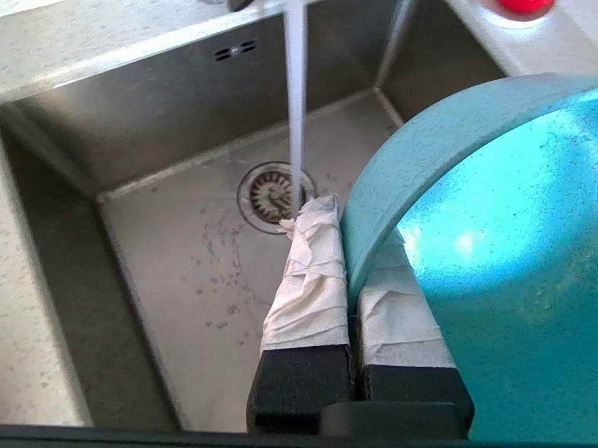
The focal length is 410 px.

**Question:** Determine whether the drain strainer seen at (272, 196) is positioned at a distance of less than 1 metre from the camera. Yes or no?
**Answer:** yes

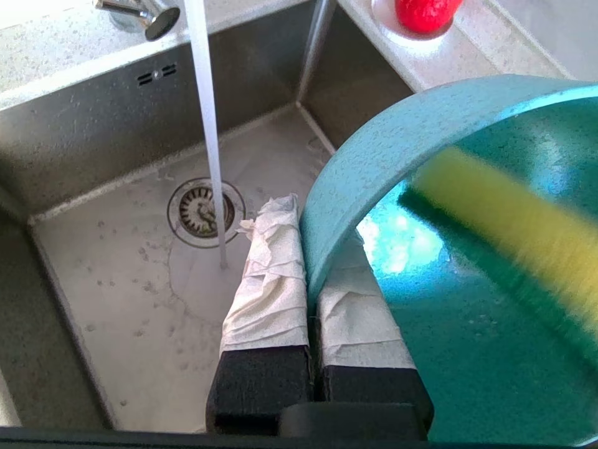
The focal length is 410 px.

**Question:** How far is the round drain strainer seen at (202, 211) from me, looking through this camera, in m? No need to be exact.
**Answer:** around 0.61 metres

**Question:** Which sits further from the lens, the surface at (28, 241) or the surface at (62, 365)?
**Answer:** the surface at (28, 241)

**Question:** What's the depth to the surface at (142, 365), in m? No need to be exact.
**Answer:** around 0.51 metres

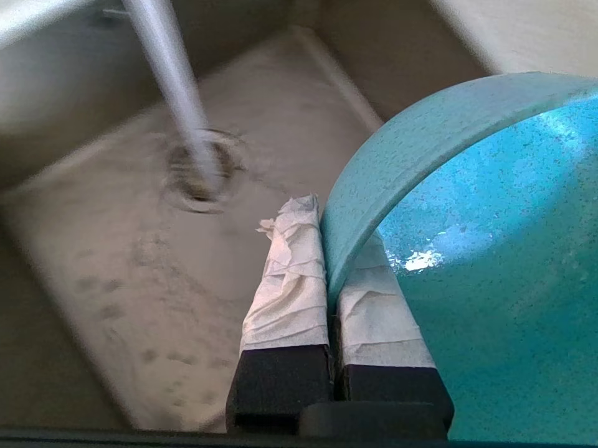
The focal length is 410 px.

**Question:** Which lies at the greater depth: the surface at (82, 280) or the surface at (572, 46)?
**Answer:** the surface at (82, 280)

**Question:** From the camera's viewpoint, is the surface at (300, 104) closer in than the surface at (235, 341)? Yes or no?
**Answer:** no

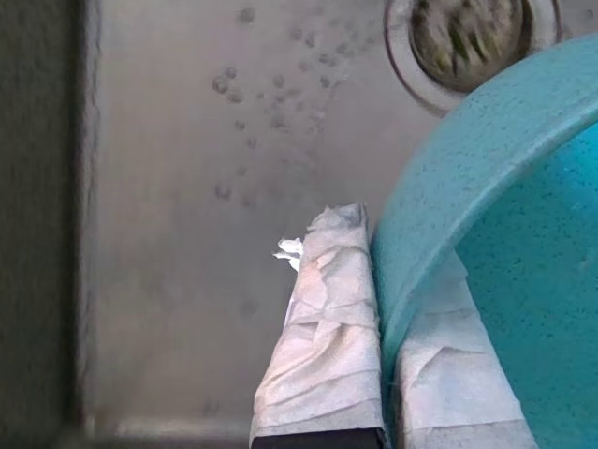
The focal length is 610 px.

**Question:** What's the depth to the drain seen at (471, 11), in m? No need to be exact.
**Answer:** around 0.39 metres

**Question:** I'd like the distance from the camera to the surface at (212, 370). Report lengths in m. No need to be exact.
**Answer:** around 0.38 metres

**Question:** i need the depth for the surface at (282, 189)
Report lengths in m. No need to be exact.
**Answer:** around 0.38 metres

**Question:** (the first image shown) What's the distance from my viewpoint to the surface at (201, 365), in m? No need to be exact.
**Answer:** around 0.51 metres

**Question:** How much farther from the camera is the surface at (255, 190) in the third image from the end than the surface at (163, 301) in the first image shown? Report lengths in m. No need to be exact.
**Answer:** 0.10 metres

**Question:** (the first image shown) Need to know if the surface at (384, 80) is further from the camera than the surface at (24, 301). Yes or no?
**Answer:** yes

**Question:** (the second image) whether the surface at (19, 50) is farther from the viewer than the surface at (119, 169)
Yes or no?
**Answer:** no

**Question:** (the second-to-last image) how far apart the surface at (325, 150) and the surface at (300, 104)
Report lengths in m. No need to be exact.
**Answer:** around 0.07 metres

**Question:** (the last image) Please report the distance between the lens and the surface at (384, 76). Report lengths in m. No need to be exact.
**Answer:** around 0.39 metres

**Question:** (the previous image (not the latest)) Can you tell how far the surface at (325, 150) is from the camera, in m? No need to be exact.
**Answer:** around 0.56 metres

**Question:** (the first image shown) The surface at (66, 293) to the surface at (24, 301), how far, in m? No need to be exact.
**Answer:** around 0.04 metres

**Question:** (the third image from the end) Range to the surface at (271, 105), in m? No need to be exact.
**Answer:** around 0.67 metres

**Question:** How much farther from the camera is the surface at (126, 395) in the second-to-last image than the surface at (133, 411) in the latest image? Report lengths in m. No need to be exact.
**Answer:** 0.09 metres

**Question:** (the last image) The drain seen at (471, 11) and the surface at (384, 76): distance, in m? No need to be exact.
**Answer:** around 0.07 metres

